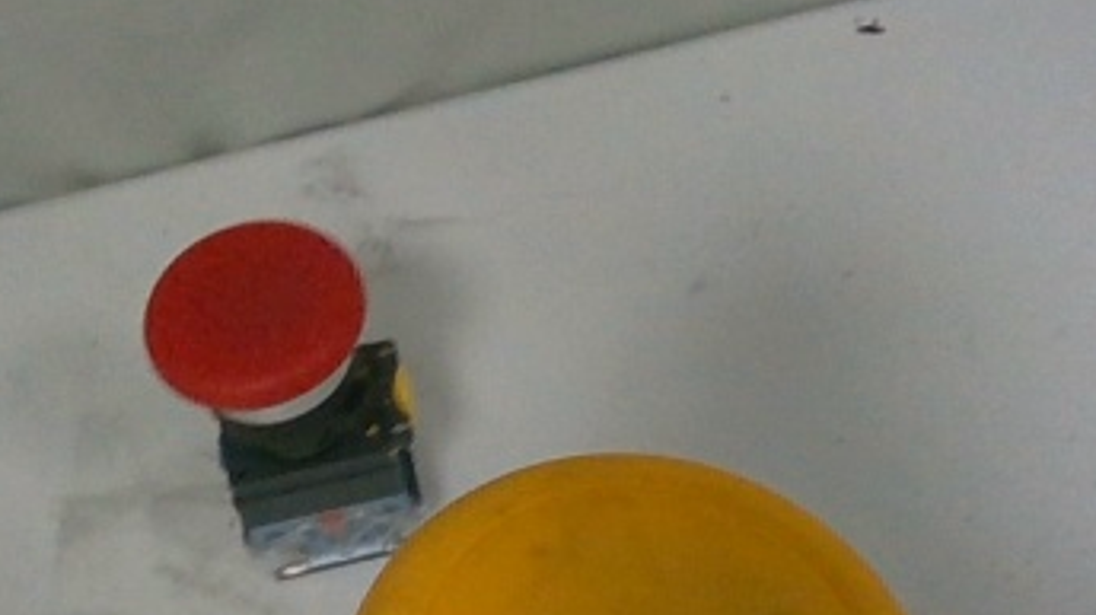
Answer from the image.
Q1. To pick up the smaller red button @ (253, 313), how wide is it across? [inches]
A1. around 1.5 in

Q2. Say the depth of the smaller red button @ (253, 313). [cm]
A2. around 21.2 cm

